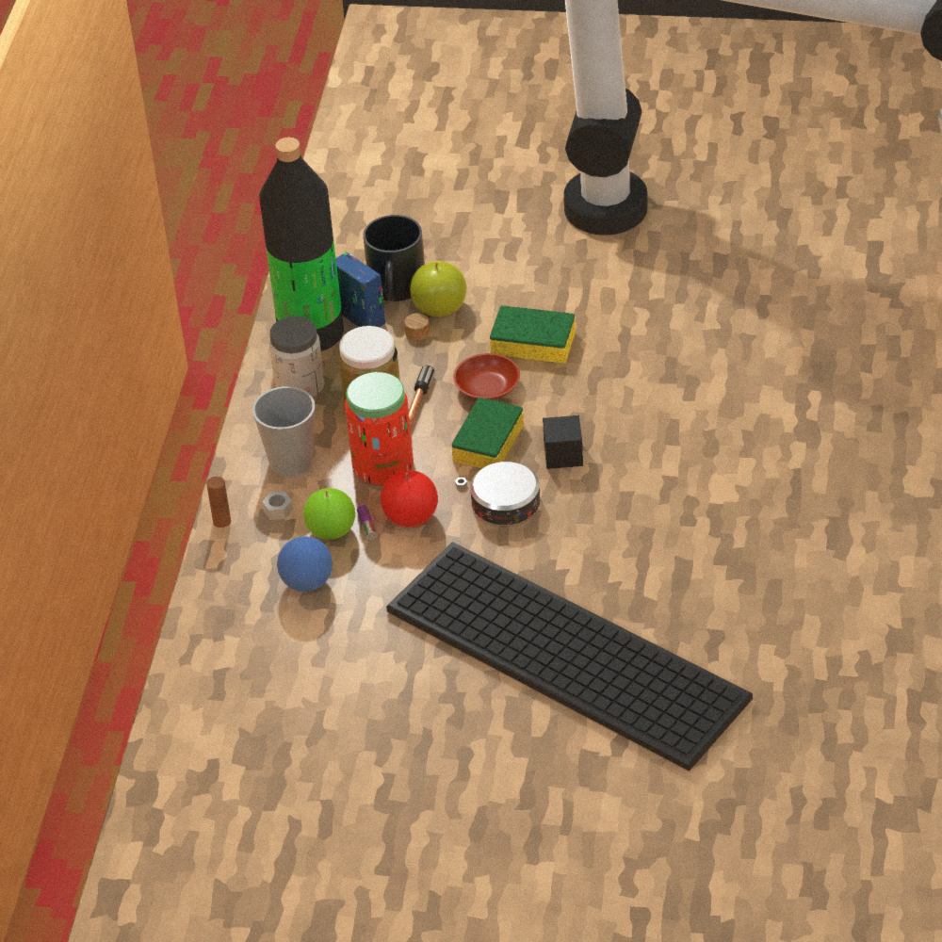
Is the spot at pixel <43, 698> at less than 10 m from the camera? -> yep
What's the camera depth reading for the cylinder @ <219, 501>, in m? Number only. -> 3.40
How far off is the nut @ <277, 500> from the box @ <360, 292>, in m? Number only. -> 0.34
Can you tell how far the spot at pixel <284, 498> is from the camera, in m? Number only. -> 3.44
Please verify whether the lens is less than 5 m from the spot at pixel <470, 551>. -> yep
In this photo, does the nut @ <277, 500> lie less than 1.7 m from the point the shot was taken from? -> nope
